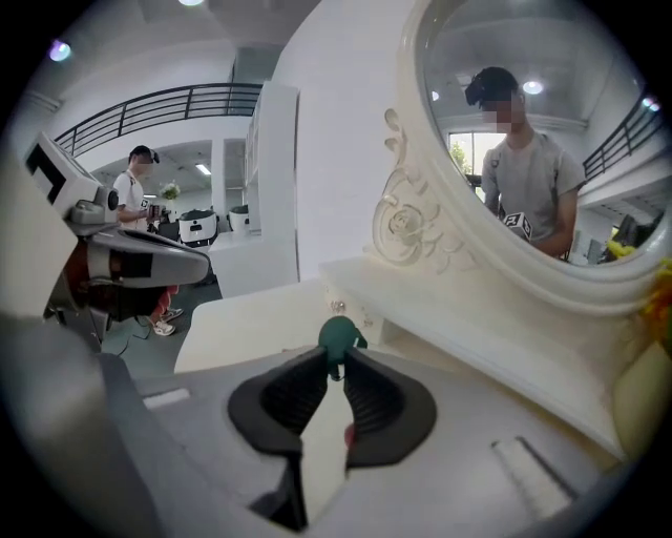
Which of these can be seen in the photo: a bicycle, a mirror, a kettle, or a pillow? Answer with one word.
Mirror
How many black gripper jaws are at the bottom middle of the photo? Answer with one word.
Two
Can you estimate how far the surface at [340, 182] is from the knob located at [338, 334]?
Just about 57.5 centimeters.
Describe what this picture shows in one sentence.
A gripper with black jaws holds a small dark green object in front of a white dressing table with an ornate oval mirror, which reflects a person in a grey T-shirt, while another person stands in the bright room on the left.
